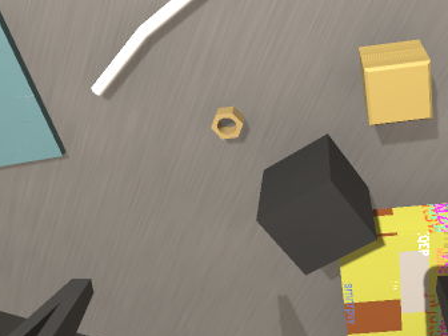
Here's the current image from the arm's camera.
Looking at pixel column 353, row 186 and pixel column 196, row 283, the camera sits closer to pixel column 353, row 186.
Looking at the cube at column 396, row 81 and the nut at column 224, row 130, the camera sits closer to the cube.
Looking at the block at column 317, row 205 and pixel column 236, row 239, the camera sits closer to the block at column 317, row 205.
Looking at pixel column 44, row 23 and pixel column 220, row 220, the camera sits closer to pixel column 44, row 23.
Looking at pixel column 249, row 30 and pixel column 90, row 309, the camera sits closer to pixel column 249, row 30.
